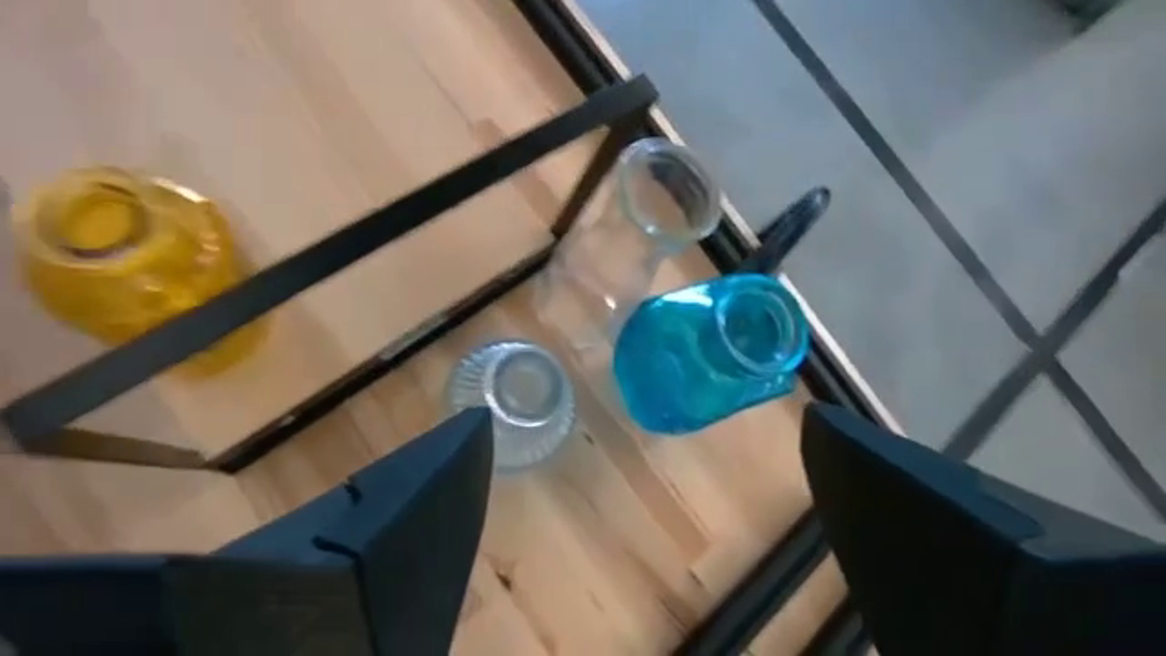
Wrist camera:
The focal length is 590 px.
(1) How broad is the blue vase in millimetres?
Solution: 63
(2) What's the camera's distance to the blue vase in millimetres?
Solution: 268
